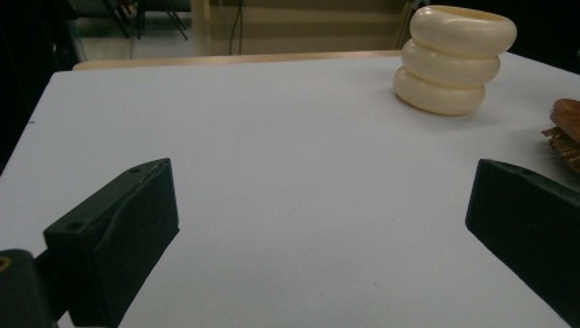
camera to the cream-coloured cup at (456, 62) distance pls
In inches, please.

It's roughly 11.7 inches from the lens.

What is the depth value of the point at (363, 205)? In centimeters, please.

I'd say 20.3 centimeters.

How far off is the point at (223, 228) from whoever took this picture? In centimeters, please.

Somewhere near 17.5 centimeters.

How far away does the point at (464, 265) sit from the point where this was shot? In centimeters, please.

The camera is 17.0 centimeters from the point at (464, 265).

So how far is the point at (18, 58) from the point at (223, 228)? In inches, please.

49.4 inches or so.

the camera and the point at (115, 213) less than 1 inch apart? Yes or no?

no

